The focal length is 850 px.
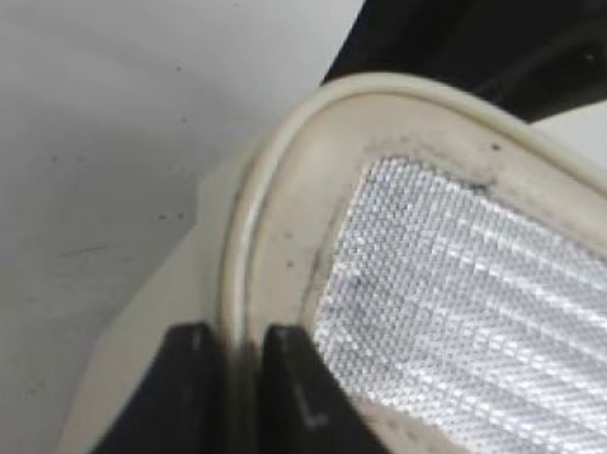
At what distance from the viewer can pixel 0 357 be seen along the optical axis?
0.770ft

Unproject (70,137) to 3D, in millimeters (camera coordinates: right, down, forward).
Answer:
(-71, -27, 254)

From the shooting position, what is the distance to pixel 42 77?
0.255 meters

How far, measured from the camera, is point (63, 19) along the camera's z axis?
262 mm

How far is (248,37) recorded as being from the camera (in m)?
0.286

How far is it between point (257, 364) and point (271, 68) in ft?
0.616

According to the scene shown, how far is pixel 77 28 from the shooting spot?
26.3 cm

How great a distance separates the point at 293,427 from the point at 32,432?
0.165 meters

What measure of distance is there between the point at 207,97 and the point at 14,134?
63 millimetres

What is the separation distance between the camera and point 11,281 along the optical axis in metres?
0.239

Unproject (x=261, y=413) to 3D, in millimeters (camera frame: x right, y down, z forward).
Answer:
(-5, 23, 109)

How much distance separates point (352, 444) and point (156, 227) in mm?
180

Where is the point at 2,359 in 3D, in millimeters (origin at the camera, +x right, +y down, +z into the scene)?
(-84, 37, 235)

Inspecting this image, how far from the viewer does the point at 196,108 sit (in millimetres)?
273

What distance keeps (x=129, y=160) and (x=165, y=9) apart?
0.055 metres

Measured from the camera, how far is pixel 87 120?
0.846ft

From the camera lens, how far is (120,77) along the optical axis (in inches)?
10.43
